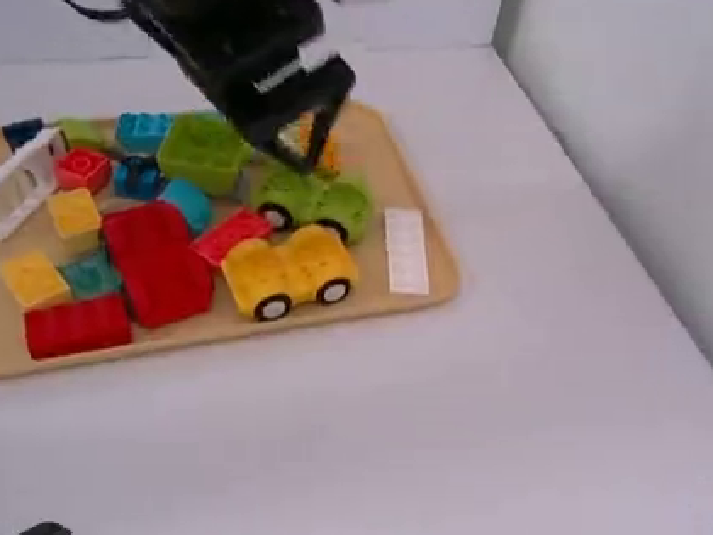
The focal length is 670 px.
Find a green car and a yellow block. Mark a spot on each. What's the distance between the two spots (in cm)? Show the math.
Green car: at (292, 199), depth ≈ 54.3 cm
Yellow block: at (36, 284), depth ≈ 46.2 cm
Difference in the image plane ≈ 18.2 cm
Depth difference = 54.3 - 46.2 = 8.1 cm
Total distance = sqrt(difference in the image plane^2 + depth difference^2) = sqrt(18.2^2 + 8.1^2) = 19.9 cm
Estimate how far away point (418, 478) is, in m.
0.433
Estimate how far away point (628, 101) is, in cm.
62.7
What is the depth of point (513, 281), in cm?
56.0
